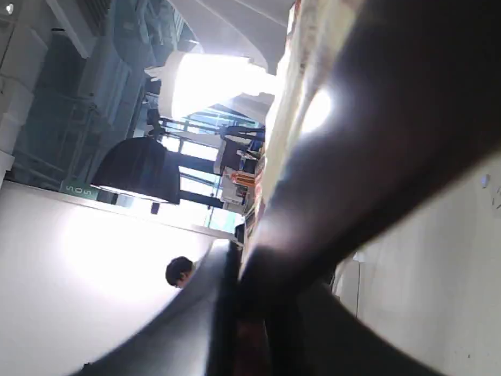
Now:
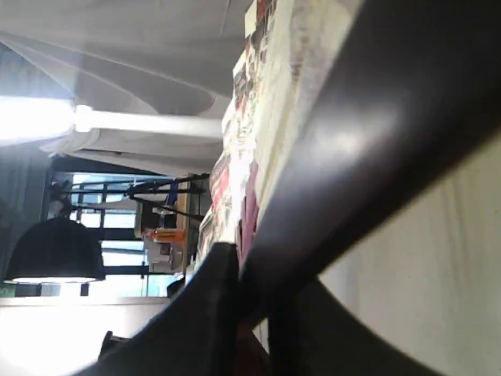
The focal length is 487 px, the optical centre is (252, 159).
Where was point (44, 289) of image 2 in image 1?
[119, 199]
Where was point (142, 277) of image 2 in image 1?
[208, 207]
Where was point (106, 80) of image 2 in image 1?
[223, 14]
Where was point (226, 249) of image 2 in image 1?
on the gripper
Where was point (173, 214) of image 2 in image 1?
[255, 160]
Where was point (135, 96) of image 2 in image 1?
[247, 36]
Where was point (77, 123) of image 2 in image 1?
[247, 80]
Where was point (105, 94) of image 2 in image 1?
[219, 28]
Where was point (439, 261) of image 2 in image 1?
out of view
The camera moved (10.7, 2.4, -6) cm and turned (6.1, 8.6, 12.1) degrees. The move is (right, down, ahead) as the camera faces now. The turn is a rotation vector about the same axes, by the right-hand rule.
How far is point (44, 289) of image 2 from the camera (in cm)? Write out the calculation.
Match in image 1: (119, 199)
Lens distortion: small
Without the rotation = (119, 199) rotated by (-6.1, -8.6, -12.1) degrees = (52, 292)
Shift in x = 52 - 44 = 8 px, too small to triangulate
Depth by eye ~ 456.1 cm
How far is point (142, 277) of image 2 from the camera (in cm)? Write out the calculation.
Match in image 1: (208, 207)
Lens distortion: small
Without the rotation = (208, 207) rotated by (-6.1, -8.6, -12.1) degrees = (149, 278)
Shift in x = 149 - 142 = 7 px, too small to triangulate
Depth by eye ~ 452.5 cm
